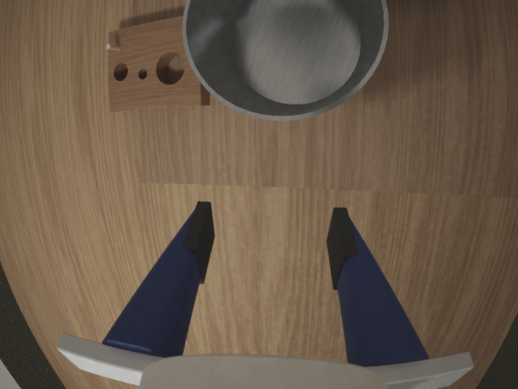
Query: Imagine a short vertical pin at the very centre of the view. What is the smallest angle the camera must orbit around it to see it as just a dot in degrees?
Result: 22 degrees
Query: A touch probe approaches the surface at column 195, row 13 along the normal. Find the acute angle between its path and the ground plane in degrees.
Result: 2 degrees
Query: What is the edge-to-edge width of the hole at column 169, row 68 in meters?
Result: 0.025 m
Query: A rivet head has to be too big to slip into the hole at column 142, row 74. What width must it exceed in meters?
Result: 0.008 m
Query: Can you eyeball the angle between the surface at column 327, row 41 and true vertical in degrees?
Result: 90 degrees
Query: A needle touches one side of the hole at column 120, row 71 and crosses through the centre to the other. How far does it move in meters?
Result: 0.015 m
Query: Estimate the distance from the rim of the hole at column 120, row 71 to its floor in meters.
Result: 0.015 m
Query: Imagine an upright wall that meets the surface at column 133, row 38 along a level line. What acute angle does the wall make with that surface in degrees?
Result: 90 degrees
